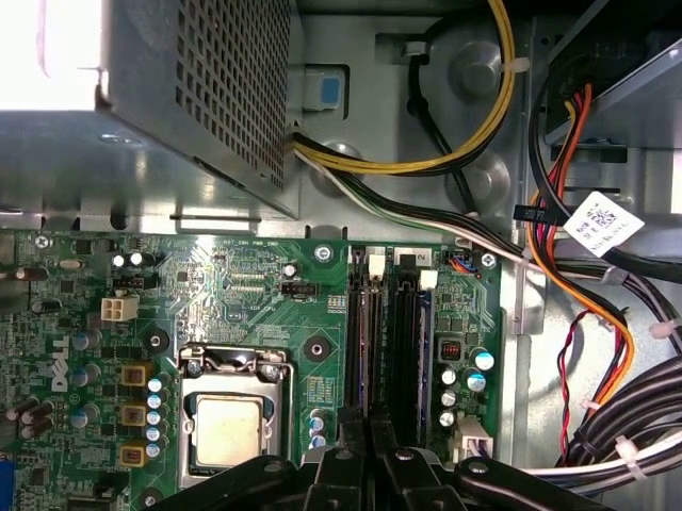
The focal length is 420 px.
i need the depth for the processor socket located at x=230, y=426
No need to be exact.
Answer: roughly 186 mm
What is the depth value of the surface at x=360, y=495? No need to be exact.
Answer: roughly 83 mm
The processor socket located at x=230, y=426 and the surface at x=22, y=178: distance? No need to be exact.
Answer: roughly 128 mm
does the white latches located at x=428, y=279 exceed 400 mm in distance from the camera
Reply YES or NO.
Answer: NO
